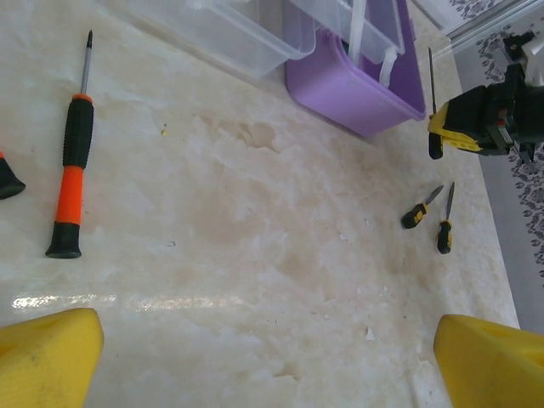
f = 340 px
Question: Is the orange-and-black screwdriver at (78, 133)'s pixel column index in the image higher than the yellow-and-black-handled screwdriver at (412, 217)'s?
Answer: no

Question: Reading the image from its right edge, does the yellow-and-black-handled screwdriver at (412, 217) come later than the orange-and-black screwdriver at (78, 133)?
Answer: no

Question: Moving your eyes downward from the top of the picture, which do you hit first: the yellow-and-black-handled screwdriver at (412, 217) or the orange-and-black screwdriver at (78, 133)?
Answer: the orange-and-black screwdriver

